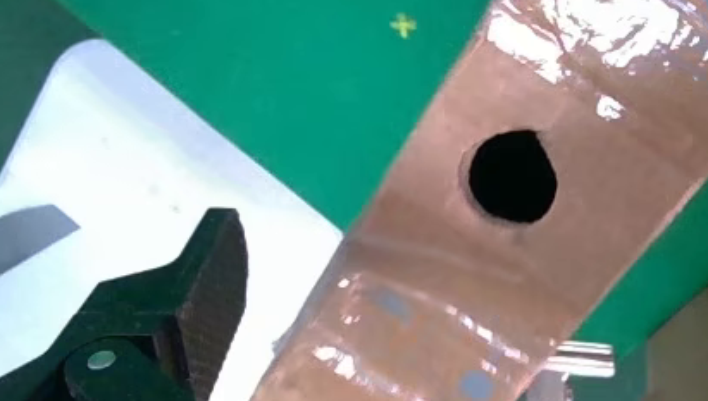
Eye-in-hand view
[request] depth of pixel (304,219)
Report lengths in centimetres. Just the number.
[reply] 48.1
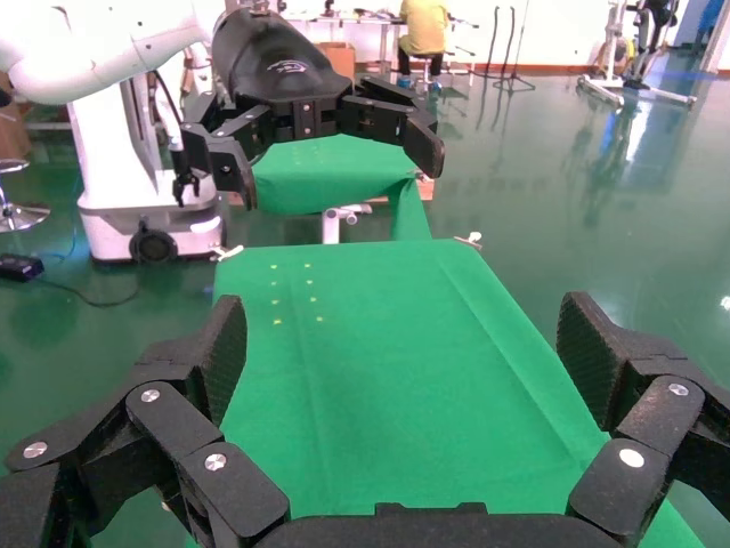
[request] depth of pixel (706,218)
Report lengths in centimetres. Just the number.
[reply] 259.1
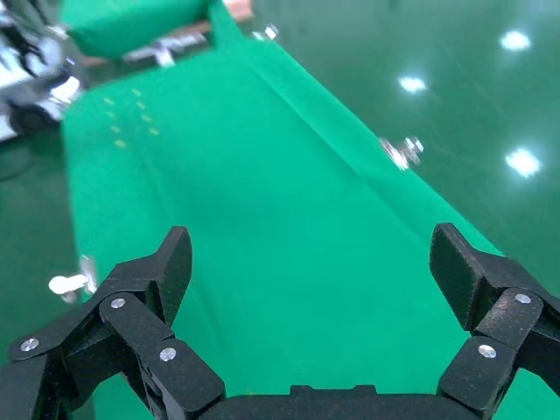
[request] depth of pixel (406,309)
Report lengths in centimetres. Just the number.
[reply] 50.7
